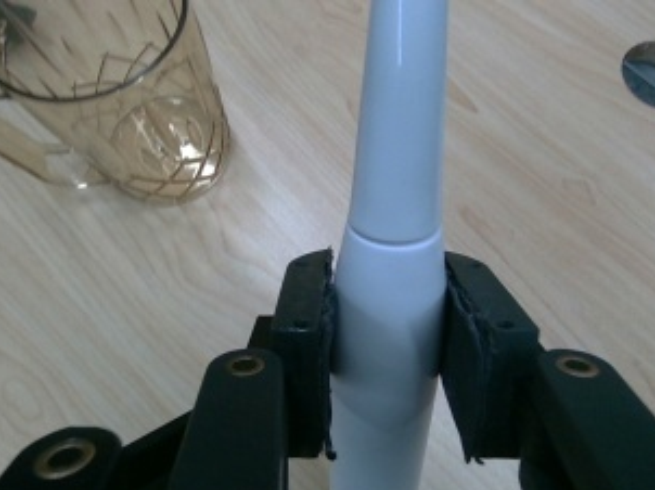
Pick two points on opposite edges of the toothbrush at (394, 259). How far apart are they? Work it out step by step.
True span ≈ 1.9 cm
Opposite edges: (339, 258), (444, 261)
Apparent span = √((444 − 339)² + (261 − 258)²) = 105 px
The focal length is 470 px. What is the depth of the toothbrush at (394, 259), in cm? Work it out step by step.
Distance = focal length × true span ÷ apparent span = 470 × 1.9 ÷ 105 = 8.5 cm
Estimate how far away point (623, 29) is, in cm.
29.5
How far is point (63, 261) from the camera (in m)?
0.24
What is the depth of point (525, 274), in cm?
24.9
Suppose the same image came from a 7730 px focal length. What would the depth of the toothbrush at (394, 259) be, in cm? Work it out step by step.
Distance = focal length × true span ÷ apparent span = 7730 × 1.9 ÷ 105 = 139.9 cm
